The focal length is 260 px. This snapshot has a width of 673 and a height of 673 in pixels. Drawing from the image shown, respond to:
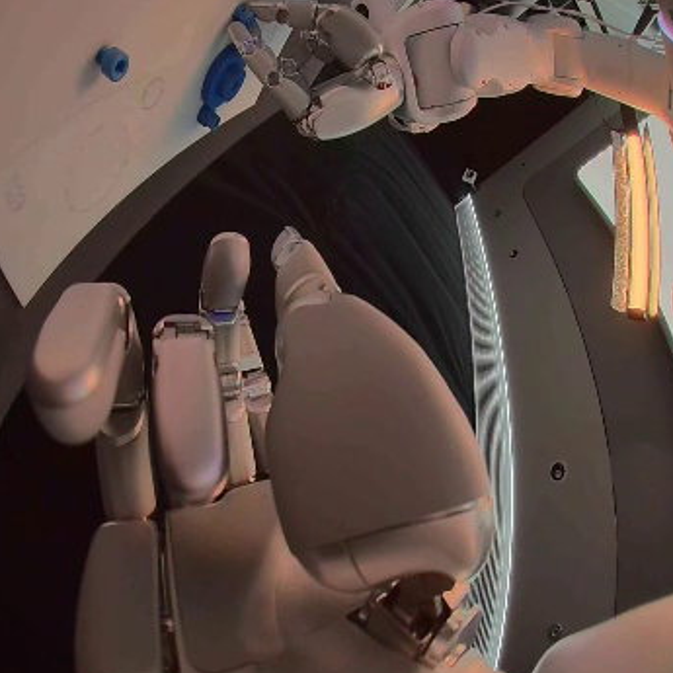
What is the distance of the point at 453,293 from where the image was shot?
216.6cm

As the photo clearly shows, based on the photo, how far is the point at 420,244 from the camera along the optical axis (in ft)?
5.915

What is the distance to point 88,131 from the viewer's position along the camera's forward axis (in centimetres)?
9.9

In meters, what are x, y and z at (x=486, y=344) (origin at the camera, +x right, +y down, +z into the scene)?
(1.387, 0.067, 2.235)

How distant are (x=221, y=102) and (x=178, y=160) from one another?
0.309 ft

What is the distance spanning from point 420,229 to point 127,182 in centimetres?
196.7

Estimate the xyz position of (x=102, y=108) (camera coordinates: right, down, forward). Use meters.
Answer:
(-0.147, -0.120, 0.099)

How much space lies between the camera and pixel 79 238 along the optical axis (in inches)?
5.95

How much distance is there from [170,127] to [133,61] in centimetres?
10.1

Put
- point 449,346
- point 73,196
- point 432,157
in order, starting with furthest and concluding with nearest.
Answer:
point 432,157
point 449,346
point 73,196

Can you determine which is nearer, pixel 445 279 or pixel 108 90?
pixel 108 90

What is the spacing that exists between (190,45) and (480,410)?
2.316 meters

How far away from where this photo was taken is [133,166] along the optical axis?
17.3 cm

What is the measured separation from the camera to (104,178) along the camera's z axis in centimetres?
14.3

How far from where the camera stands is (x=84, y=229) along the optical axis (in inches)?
6.03

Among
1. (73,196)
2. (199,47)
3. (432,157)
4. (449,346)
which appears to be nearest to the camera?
(73,196)

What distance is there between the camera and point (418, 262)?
1.695 meters

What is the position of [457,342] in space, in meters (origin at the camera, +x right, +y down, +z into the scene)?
(0.949, 0.042, 1.964)

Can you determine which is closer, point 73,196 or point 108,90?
point 108,90

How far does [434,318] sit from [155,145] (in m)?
1.714

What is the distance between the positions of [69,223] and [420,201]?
90.79 inches

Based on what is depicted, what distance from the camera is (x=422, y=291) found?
1.631 m

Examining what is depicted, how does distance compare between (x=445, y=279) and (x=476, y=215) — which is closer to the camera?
(x=445, y=279)
